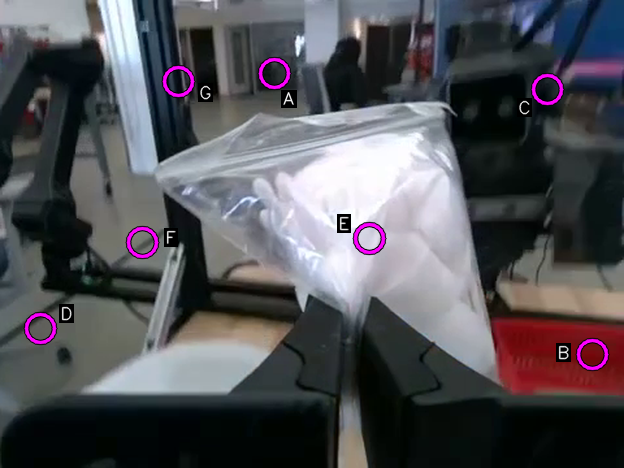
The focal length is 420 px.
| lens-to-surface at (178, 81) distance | 49.9 centimetres. |
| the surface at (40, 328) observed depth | 210.3 centimetres. |
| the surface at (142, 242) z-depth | 290.3 centimetres. |
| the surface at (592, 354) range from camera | 47.5 centimetres. |
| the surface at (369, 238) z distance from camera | 12.0 centimetres. |
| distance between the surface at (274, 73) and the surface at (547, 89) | 510.2 centimetres. |
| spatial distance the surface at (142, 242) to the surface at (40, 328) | 92.7 centimetres. |
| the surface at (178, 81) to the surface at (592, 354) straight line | 57.0 centimetres. |
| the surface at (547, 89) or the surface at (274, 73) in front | The surface at (547, 89). |
